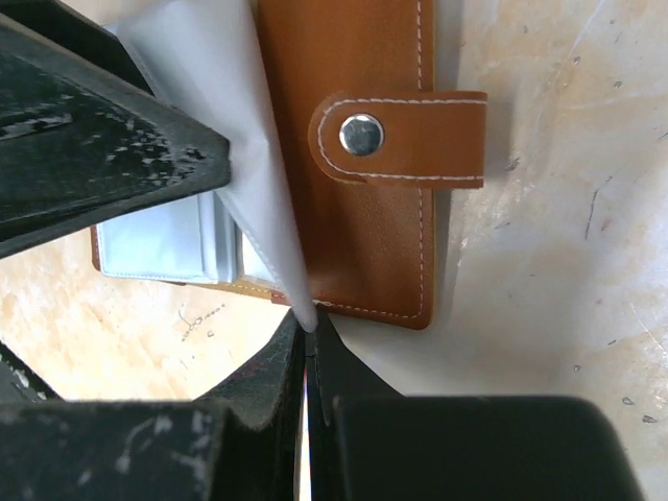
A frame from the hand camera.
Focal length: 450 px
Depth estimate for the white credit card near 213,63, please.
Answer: Around 12.6 centimeters.
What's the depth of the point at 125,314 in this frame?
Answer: Its depth is about 20.9 centimeters.
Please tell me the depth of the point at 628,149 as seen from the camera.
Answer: Approximately 10.4 centimeters.
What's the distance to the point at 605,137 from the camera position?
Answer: It's about 10.6 centimeters away.
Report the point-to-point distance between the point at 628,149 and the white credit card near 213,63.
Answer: approx 10.8 centimeters
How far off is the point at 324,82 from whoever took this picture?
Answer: Around 13.0 centimeters.
